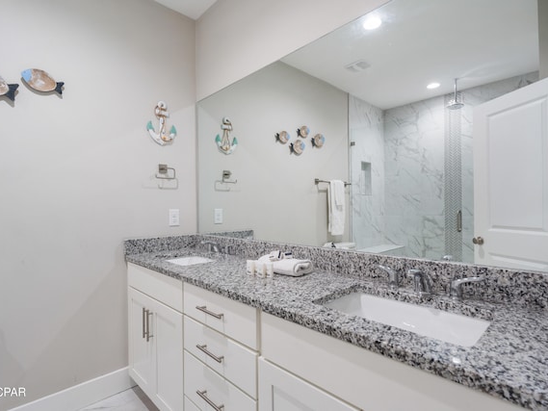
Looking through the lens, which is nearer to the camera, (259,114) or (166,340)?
(166,340)

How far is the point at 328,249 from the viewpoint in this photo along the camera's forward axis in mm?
1420

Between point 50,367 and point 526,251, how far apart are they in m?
2.27

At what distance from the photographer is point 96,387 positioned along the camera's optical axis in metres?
1.72

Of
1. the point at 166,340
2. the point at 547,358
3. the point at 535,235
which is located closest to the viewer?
the point at 547,358

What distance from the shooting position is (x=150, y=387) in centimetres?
159

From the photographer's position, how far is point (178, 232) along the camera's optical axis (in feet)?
7.00

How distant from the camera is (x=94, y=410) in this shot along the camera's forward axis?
1651mm

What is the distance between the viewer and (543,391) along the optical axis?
0.48 m

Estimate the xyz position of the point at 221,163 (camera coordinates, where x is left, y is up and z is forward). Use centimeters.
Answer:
(39, 32, 214)

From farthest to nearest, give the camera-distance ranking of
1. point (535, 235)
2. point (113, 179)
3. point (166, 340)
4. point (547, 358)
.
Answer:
1. point (113, 179)
2. point (166, 340)
3. point (535, 235)
4. point (547, 358)

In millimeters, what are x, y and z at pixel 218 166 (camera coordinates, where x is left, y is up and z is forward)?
(421, 297, 2155)

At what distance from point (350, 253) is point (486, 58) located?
33.8 inches

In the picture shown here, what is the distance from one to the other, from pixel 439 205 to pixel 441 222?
0.06 meters

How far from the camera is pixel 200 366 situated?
120 centimetres

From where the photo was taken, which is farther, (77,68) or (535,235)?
(77,68)

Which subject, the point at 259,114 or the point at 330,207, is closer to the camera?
the point at 330,207

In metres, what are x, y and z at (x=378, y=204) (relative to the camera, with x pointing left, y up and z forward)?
(-0.46, 0.00, 1.31)

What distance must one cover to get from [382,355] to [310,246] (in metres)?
0.87

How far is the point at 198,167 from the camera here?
7.28 ft

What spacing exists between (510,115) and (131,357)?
2.25 meters

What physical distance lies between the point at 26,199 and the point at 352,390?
1787 mm

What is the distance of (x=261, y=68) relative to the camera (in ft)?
5.73
